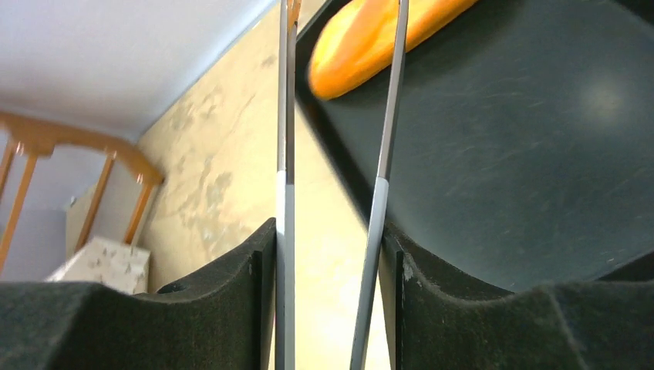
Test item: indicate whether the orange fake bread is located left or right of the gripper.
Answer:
Right.
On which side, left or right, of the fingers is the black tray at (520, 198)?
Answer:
Right.
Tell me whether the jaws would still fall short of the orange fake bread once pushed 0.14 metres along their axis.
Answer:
Yes.
